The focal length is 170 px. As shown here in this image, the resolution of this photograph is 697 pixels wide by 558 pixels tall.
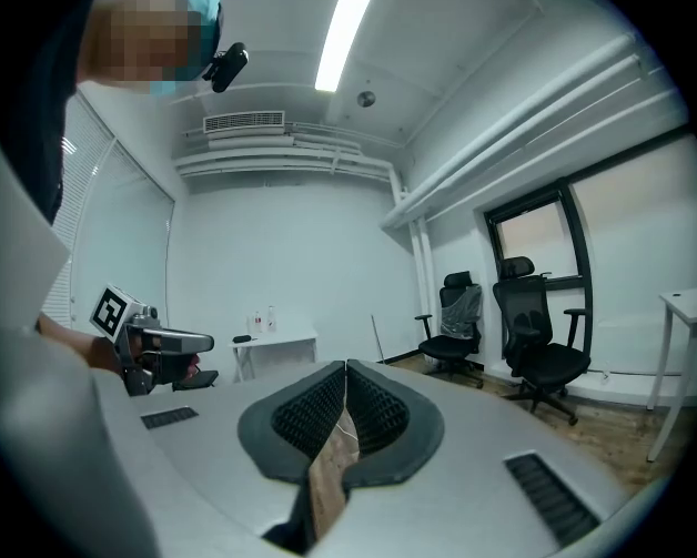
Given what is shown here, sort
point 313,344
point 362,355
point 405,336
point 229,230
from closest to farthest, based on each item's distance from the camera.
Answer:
1. point 313,344
2. point 229,230
3. point 362,355
4. point 405,336

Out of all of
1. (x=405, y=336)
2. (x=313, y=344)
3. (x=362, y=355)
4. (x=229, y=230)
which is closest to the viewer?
(x=313, y=344)

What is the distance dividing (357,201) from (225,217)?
6.143 ft

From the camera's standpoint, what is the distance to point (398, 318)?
240.7 centimetres

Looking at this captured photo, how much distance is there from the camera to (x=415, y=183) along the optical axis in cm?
211.6

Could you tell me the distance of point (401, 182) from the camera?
2.390 m

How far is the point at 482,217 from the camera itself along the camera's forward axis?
5.242 ft

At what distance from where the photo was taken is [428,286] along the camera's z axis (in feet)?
6.806

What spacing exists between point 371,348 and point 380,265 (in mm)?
1188

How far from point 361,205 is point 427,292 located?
1.589 metres

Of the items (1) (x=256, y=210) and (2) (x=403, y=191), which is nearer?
(1) (x=256, y=210)

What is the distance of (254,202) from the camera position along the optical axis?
1.932 meters

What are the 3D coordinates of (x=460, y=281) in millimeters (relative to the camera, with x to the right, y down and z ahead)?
(1305, 29, 1754)

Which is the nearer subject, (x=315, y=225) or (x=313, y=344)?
(x=313, y=344)

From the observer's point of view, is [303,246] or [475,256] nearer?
[475,256]

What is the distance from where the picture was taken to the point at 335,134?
1.872m

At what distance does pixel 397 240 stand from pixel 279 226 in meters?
1.769

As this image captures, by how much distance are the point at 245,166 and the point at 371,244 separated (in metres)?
1.963

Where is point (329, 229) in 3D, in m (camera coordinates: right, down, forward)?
(-0.264, -0.679, 2.210)

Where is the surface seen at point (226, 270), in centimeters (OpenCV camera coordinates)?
(-145.3, -10.3, 174.4)

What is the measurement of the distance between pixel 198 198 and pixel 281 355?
238.8 centimetres

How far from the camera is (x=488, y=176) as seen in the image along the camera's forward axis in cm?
126.6

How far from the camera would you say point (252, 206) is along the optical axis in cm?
191.8
